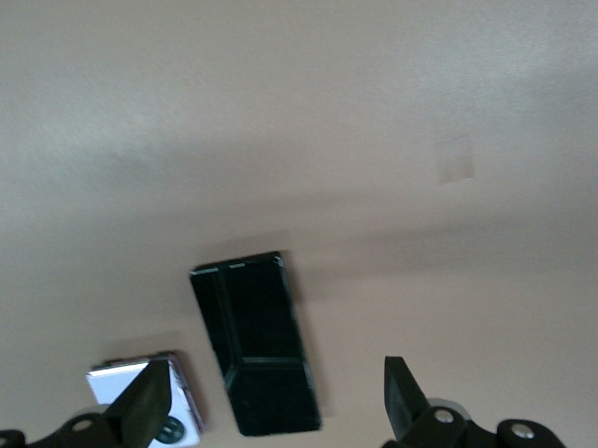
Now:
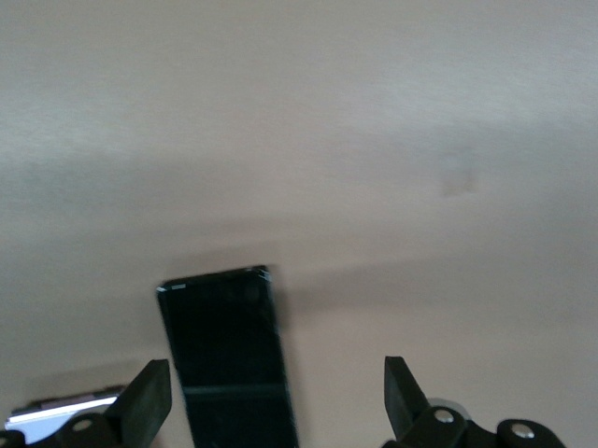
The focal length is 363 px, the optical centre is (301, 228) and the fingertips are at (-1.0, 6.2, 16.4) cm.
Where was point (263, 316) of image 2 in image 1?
[279, 296]
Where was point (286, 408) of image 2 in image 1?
[304, 379]
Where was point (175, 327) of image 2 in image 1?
[206, 304]
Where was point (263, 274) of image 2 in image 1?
[277, 260]
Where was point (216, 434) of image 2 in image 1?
[248, 401]
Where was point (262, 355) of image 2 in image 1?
[280, 330]
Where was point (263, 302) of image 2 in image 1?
[277, 285]
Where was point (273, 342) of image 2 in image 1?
[288, 319]
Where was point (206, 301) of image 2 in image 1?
[229, 283]
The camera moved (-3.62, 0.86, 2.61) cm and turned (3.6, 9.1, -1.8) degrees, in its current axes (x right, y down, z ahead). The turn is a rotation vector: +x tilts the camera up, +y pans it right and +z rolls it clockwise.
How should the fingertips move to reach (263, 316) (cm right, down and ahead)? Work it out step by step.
In image 1: (279, 296)
Lens distortion: small
Without the rotation = (279, 296) rotated by (-3.6, -9.1, 1.8) degrees = (217, 320)
Disparity in x = 217 − 263 = -46 px
Pixels from centre = 217 − 301 = -84 px
Depth = (focal length × move right − pixels from centre × move ahead) ÷ disparity = (363 × (-3.62) − (-84) × 2.61) ÷ (-46) = (-1314.06 − (-219.24)) ÷ (-46) = -1094.82 ÷ (-46) = 23.8 cm
Right of the camera = (x − centre x) × depth ÷ focal length = (263 − 301) × 23.8 ÷ 363 = -2.5 cm
Down from the camera = (y − centre y) × depth ÷ focal length = (316 − 228) × 23.8 ÷ 363 = 5.8 cm
From the fingertips = (right, down, depth) − fingertips = (-2.5, 5.8, 23.8) − (-1.0, 6.2, 16.4) = (-1.5, -0.4, 7.4) cm
Between the fingers? no
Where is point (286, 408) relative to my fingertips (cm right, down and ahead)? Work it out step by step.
In image 1: (304, 379)
Lens distortion: small
Without the rotation = (304, 379) rotated by (-3.6, -9.1, 1.8) degrees = (240, 408)
Disparity in x = 240 − 286 = -46 px
Pixels from centre = 240 − 301 = -61 px
Depth = (focal length × move right − pixels from centre × move ahead) ÷ disparity = (363 × (-3.62) − (-61) × 2.61) ÷ (-46) = (-1314.06 − (-159.21)) ÷ (-46) = -1154.85 ÷ (-46) = 25.1 cm
Right of the camera = (x − centre x) × depth ÷ focal length = (286 − 301) × 25.1 ÷ 363 = -1.0 cm
Down from the camera = (y − centre y) × depth ÷ focal length = (408 − 228) × 25.1 ÷ 363 = 12.4 cm
From the fingertips = (right, down, depth) − fingertips = (-1.0, 12.4, 25.1) − (-1.0, 6.2, 16.4) = (0.0, 6.2, 8.7) cm
Between the fingers? no
